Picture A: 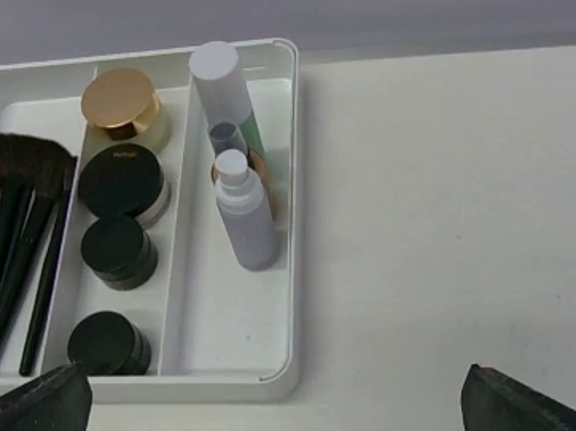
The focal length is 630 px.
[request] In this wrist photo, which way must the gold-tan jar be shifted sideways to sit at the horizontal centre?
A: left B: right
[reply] B
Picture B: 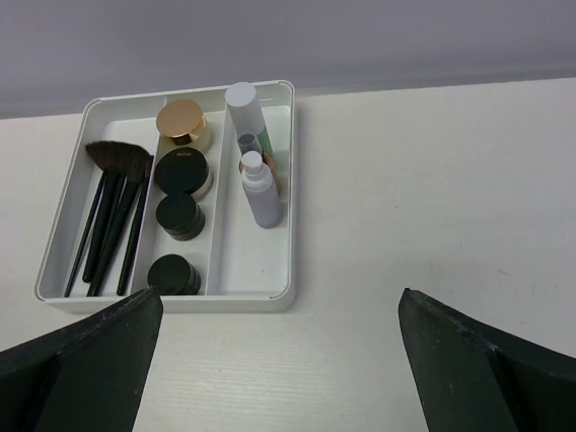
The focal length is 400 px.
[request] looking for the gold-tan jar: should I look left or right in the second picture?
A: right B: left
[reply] B
